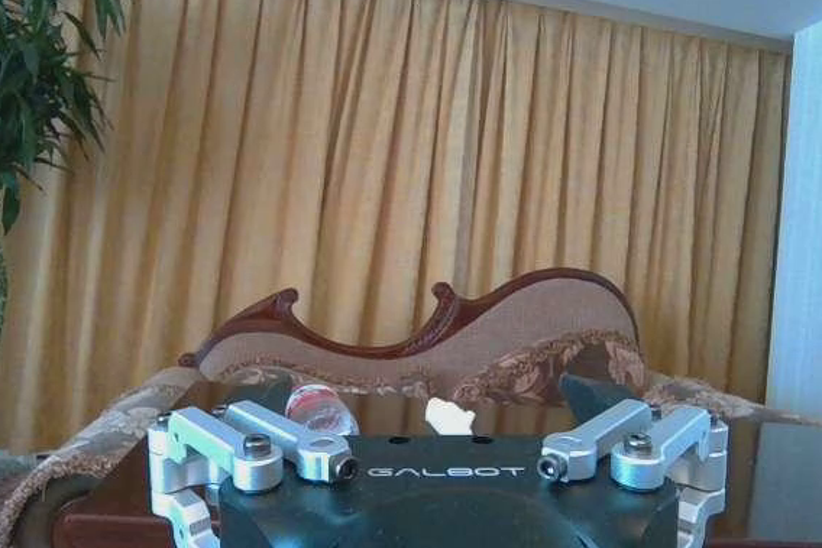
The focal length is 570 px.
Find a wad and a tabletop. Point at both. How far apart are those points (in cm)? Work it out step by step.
Wad: pixel (450, 415), depth: about 71.9 cm
Tabletop: pixel (400, 417), depth: about 75.7 cm
Offset across the image: about 6.5 cm
Depth offset = 75.7 - 71.9 = 3.8 cm
Total distance = sqrt(offset across the image^2 + depth offset^2) = sqrt(6.5^2 + 3.8^2) = 7.5 cm
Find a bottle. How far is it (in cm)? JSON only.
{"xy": [320, 407], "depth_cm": 56.6}
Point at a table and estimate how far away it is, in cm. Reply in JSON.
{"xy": [802, 480], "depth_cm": 68.2}
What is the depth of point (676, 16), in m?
2.605
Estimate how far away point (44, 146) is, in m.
1.904
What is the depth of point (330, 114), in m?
2.589
